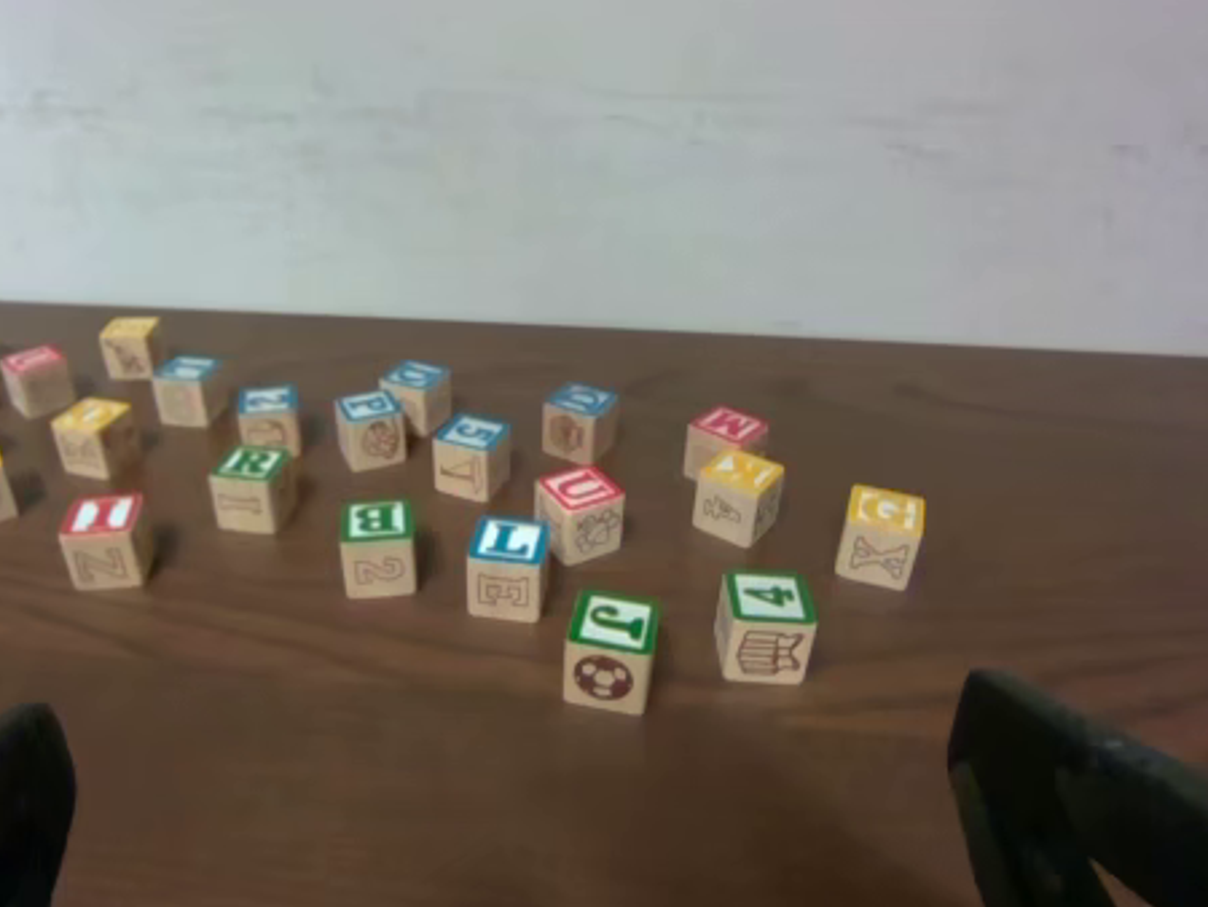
Question: distance from camera to the red block?
A) 70.0 cm
B) 20.6 cm
C) 37.9 cm
Answer: C) 37.9 cm

Question: How broad is the red block?
A) 4.0 cm
B) 2.3 cm
Answer: A) 4.0 cm

